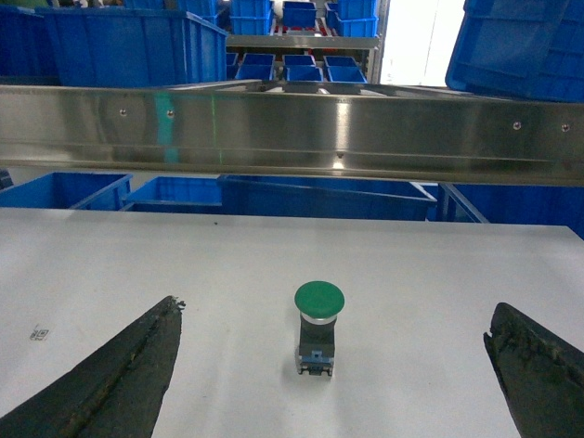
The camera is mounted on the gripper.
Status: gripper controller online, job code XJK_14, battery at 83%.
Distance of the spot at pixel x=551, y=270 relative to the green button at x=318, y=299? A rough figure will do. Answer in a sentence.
The direct distance between the green button at x=318, y=299 and the spot at pixel x=551, y=270 works out to 13in.

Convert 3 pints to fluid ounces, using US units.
Three US pints is 48 US fluid ounces.

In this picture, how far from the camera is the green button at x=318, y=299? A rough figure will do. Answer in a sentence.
From the viewpoint of this photo, the green button at x=318, y=299 is 11in away.

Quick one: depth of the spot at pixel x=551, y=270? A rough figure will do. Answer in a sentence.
The camera sees the spot at pixel x=551, y=270 at a depth of 17in.

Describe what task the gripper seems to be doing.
The open gripper seems to be lining up to pick up the small object in front of it.

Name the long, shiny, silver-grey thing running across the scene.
A metal rail or beam

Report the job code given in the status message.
The job code is XJK_14.

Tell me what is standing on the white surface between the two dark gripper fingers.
It is a small object with a round green top on a dark, narrow body, like a push button.

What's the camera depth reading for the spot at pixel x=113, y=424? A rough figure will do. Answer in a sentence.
From the viewpoint of this photo, the spot at pixel x=113, y=424 is 3in away.

